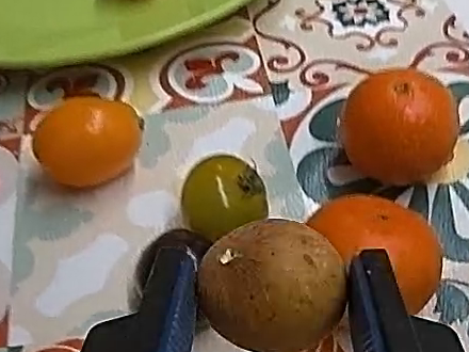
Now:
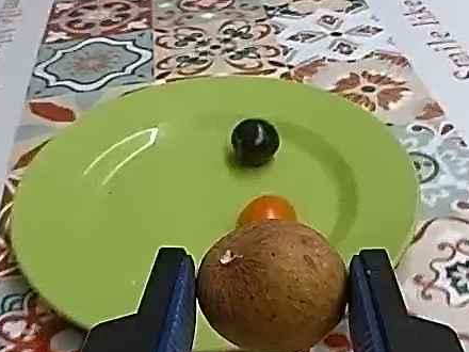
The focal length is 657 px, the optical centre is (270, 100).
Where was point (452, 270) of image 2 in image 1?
[339, 6]
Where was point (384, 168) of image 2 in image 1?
out of view
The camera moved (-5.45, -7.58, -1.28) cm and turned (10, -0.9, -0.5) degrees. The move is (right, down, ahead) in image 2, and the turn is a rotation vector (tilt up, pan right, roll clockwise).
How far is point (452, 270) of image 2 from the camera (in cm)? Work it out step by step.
In image 1: (339, 6)
Lens distortion: too large to triangulate
Depth by eye ~ 31.3 cm
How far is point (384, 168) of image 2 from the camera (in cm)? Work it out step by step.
In image 1: out of view, so can't triangulate
Depth by eye ~ 35.6 cm
